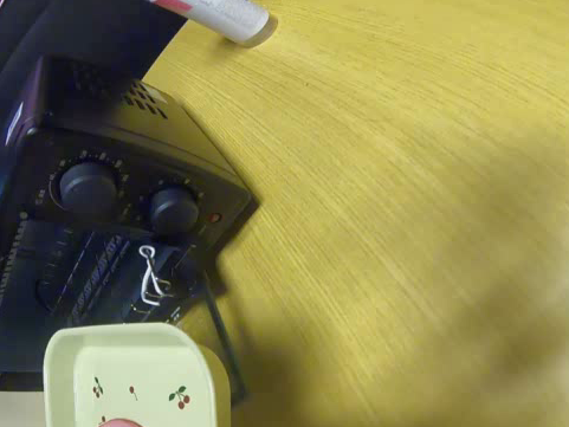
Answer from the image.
**Has the metal clip @ (x=150, y=282) got more than 20 centimetres of space between it and the camera?
(A) No
(B) Yes**
B

**How far is the spot at pixel (x=25, y=239) from where the picture was taken?
(A) 38.1 centimetres
(B) 22.0 centimetres**
B

**At what distance from the camera does the black toaster oven @ (x=92, y=218) appear?
(A) 22.8 centimetres
(B) 42.4 centimetres**
A

**How far would I have to move to get from the white block @ (x=5, y=416) to the black toaster oven @ (x=92, y=218) in a straight line?
(A) 101.4 centimetres
(B) 55.9 centimetres**
B

**Which is further off, the spot at pixel (x=207, y=23) or the white block @ (x=5, y=416)?
(A) the white block @ (x=5, y=416)
(B) the spot at pixel (x=207, y=23)**
A

**From this vantage point, how far off is the spot at pixel (x=402, y=325)?
(A) 20.9 centimetres
(B) 49.4 centimetres
(C) 32.2 centimetres
(D) 75.9 centimetres**
A

